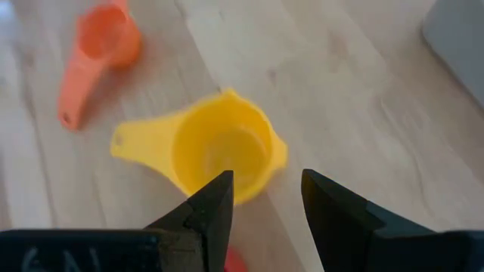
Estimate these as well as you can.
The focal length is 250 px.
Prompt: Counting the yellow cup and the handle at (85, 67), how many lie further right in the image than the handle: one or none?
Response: One.

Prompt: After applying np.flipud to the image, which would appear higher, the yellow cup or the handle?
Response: The yellow cup.

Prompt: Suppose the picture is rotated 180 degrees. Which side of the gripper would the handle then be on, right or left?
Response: Right.

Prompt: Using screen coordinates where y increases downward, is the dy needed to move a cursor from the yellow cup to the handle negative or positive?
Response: Negative.

